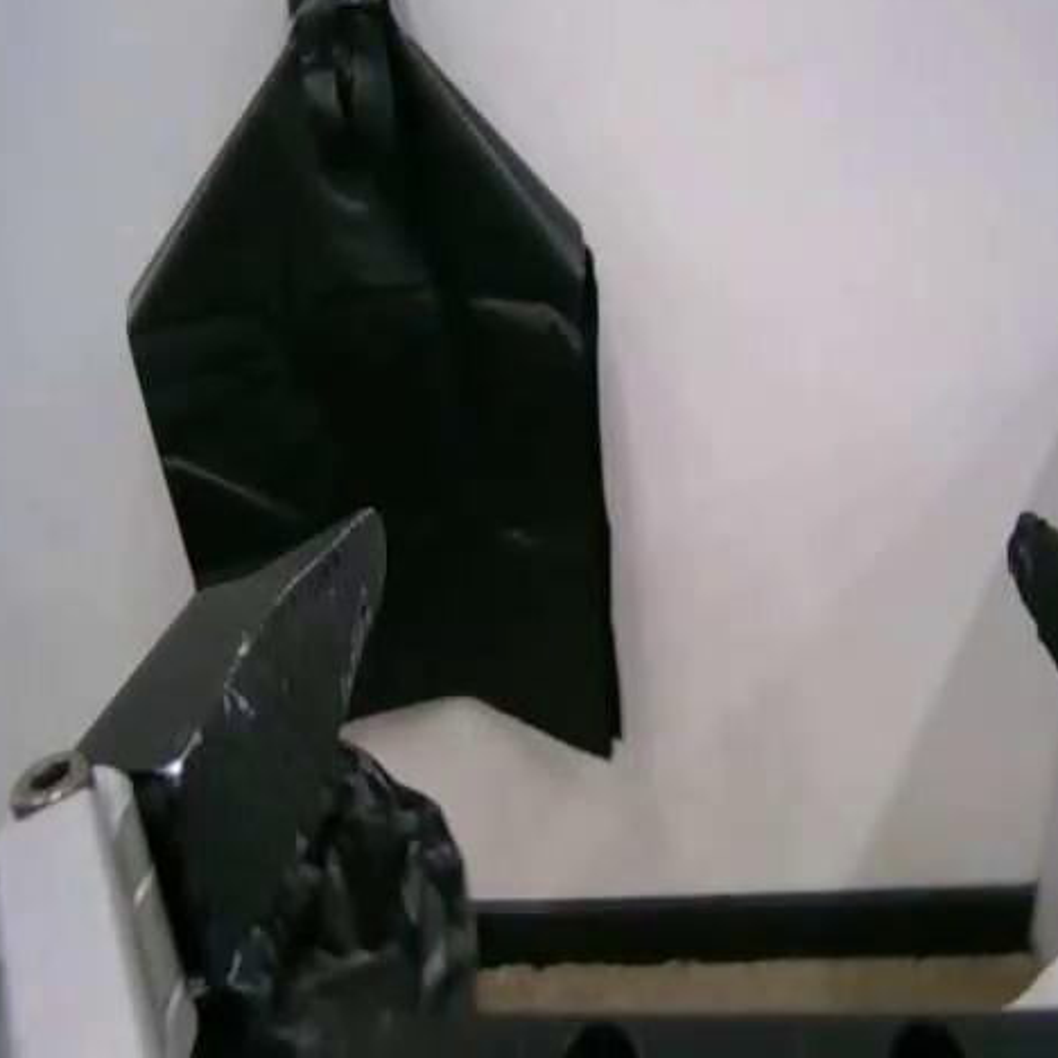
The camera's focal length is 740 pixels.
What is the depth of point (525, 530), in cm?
47.7
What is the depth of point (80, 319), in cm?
50.1
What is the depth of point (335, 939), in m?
0.392
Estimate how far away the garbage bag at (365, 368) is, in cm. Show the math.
True size ≈ 28.3 cm
Opposite edges: (141, 381), (595, 355)
Size in pixels = √((595 − 141)² + (381 − 355)²) = 455 px
Depth = focal length × true size ÷ size in pixels = 740 × 28.3 ÷ 455 = 46.0 cm
